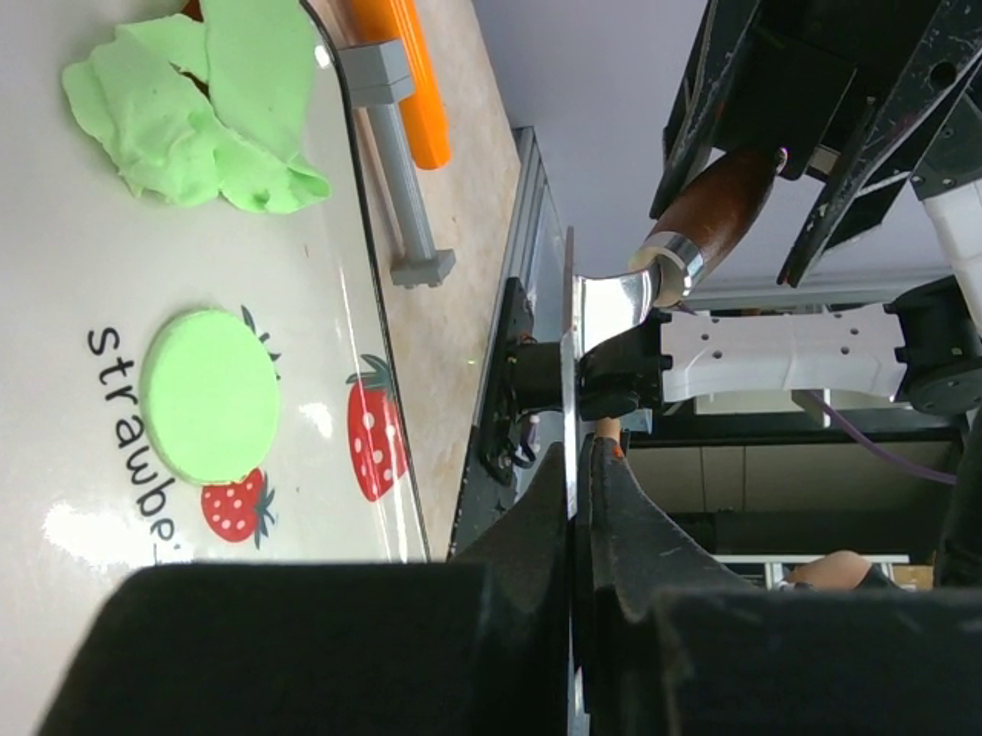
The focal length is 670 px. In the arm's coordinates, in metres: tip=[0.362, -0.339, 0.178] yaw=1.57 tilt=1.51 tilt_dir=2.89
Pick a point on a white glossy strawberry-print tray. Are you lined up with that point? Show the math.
White glossy strawberry-print tray: pixel (66, 264)
Spot straight below the gripper: (36, 491)
Offset right in the image ≈ -0.016 m (measured parallel to the ground, though from here the point appears right of the landing spot)
Offset up in the image ≈ 0.064 m
Image right, in the arm's axes = (cos(yaw), sin(yaw)) = (cos(1.57), sin(1.57)) = (0.001, 1.000)
Image up, in the arm's axes = (-sin(yaw), cos(yaw)) = (-1.000, 0.001)
Move = offset right × image right + offset up × image up = -0.016 × (0.001, 1.000) + 0.064 × (-1.000, 0.001) = (-0.064, -0.016) m
Goal = tip + move = (0.362, -0.339) + (-0.064, -0.016) = (0.298, -0.355) m
Length of the move = √((-0.064)² + (-0.016)²) = 0.066 m
Lined up (within 0.02 m)? 0.066 ≥ 0.02, so no
